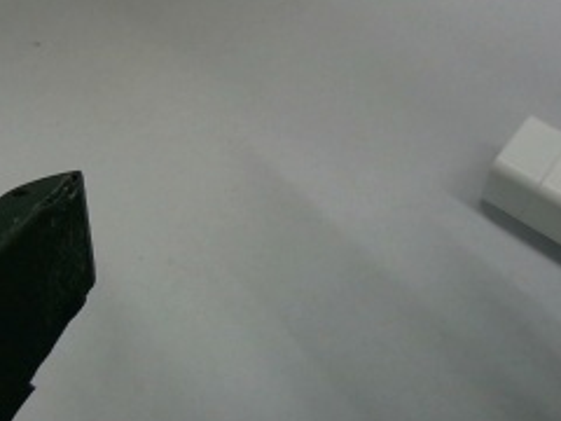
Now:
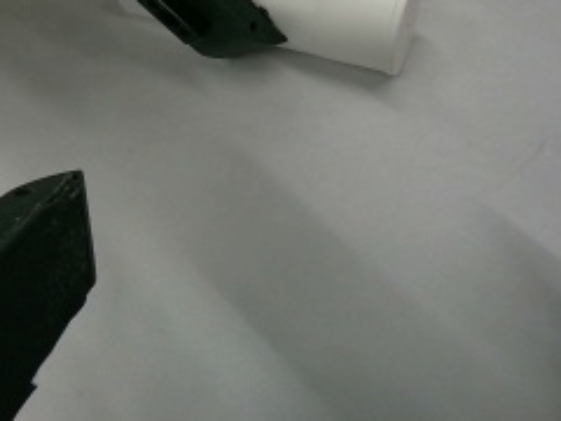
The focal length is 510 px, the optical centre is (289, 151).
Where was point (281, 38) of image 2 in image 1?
moved
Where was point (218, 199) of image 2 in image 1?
[260, 322]
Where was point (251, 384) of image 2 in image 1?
out of view
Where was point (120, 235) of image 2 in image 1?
[160, 355]
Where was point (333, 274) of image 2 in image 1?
[378, 412]
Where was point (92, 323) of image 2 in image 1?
out of view
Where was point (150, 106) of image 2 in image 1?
[192, 217]
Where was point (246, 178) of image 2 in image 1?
[288, 301]
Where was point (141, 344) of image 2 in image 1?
out of view
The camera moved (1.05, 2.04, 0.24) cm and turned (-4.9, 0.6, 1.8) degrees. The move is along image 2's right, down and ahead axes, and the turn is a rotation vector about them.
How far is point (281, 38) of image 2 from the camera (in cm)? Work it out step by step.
Match in image 1: it moved, so can't triangulate
Depth ≈ 13.7 cm
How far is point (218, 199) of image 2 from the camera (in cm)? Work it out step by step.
Match in image 1: (260, 322)
Lens distortion: small
With the camera's turn undone = (260, 322) rotated by (4.9, -0.6, -1.8) degrees = (260, 276)
Parallax in y = 276 − 199 = 77 px
Pixels from centre = 276 − 151 = 125 px
Depth = (focal length × move down − pixels from centre × move ahead) / parallax = (510 × 2.04 − 125 × 0.24) / 77 = (1040.4 − 30) / 77 = 1010.4 / 77 = 13.1 cm
